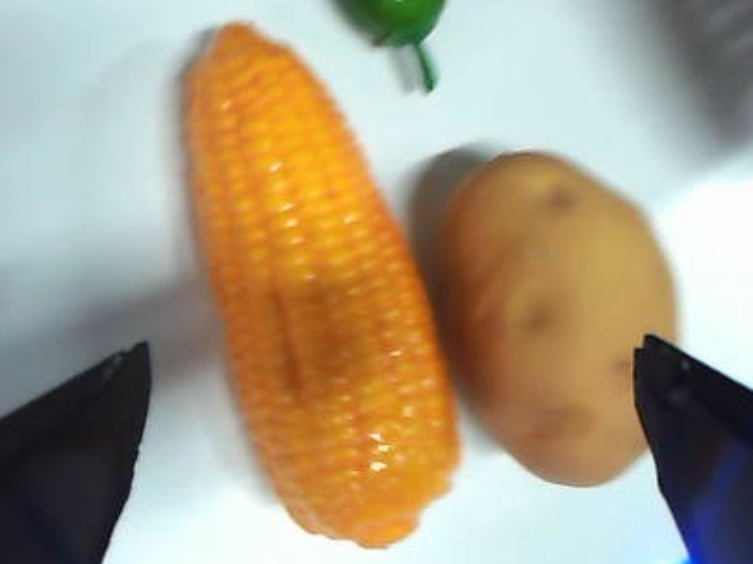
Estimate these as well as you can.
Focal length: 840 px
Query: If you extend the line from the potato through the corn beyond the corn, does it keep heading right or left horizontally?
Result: left
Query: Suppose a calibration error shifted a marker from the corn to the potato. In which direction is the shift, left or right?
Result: right
